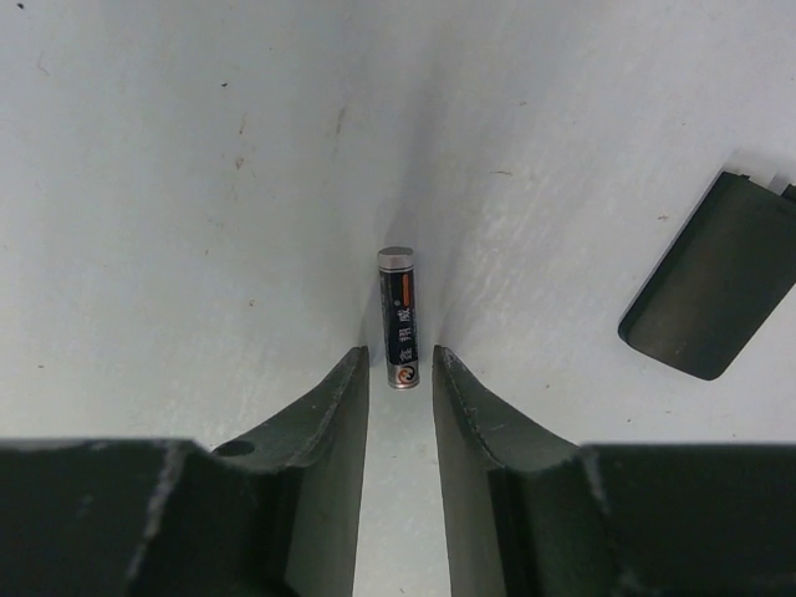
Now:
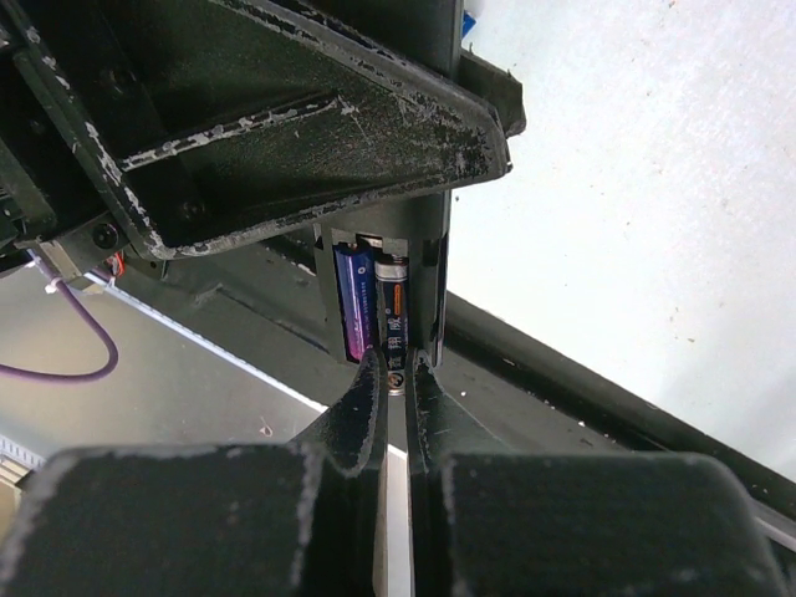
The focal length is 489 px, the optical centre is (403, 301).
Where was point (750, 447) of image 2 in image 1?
out of view
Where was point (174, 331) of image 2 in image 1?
out of view
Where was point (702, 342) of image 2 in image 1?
out of view
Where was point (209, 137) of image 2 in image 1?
out of view
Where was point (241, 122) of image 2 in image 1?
out of view
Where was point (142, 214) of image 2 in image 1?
out of view
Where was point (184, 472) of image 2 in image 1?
on the gripper
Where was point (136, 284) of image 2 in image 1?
out of view
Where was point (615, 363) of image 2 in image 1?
out of view
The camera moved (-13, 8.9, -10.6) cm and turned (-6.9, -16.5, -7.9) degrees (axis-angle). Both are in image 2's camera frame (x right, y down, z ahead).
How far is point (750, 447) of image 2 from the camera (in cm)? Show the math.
Match in image 1: out of view, so can't triangulate
Depth ≈ 33.8 cm
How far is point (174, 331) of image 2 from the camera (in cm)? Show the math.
Match in image 1: out of view, so can't triangulate
Depth ≈ 44.3 cm
